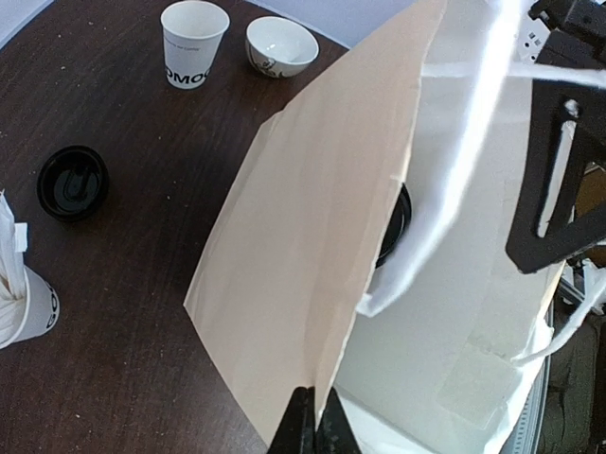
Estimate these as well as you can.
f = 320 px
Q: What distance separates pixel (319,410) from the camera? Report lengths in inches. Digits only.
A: 3.0
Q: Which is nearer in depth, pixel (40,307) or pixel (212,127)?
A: pixel (40,307)
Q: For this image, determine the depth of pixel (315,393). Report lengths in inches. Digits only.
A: 3.3
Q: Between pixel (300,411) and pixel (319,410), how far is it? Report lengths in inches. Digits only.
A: 0.2
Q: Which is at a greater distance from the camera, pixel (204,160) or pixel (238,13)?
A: pixel (238,13)
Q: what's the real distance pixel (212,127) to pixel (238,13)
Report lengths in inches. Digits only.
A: 11.2
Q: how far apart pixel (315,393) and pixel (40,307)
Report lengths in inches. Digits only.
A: 11.0
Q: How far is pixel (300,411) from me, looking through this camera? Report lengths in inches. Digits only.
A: 3.0
